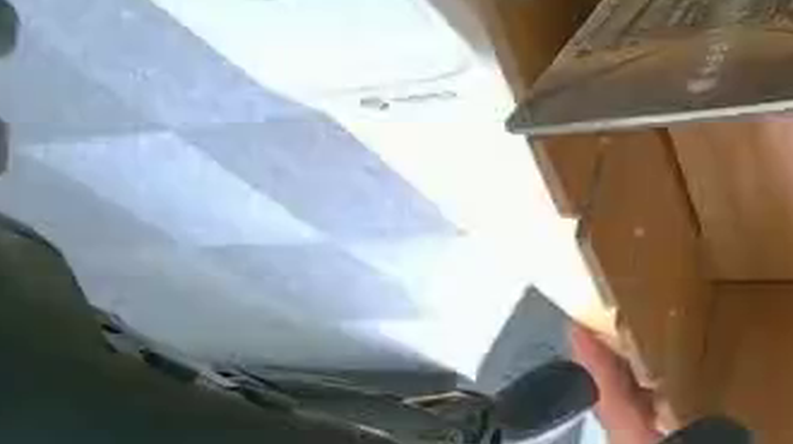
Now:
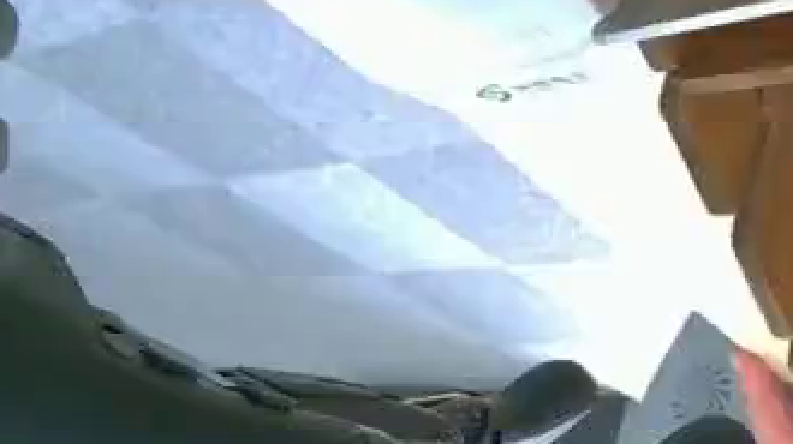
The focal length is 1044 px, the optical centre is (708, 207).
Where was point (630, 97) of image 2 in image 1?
[490, 110]
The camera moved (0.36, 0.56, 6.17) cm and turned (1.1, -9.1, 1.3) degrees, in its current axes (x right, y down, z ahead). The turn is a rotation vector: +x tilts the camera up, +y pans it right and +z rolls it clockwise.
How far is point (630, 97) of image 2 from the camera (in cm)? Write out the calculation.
Same point in image 1: (490, 110)
Lens distortion: small
With the camera's turn undone = (490, 110) rotated by (-1.1, 9.1, -1.3) degrees = (657, 135)
Shift in y = 135 − 97 = 38 px
Pixels from centre = 135 − 207 = -72 px
Depth = (focal length × move down − pixels from centre × move ahead) / shift = (1044 × 0.56 − (-72) × 6.17) / 38 = (584.64 − (-444.24)) / 38 = 1028.88 / 38 = 27.1 cm
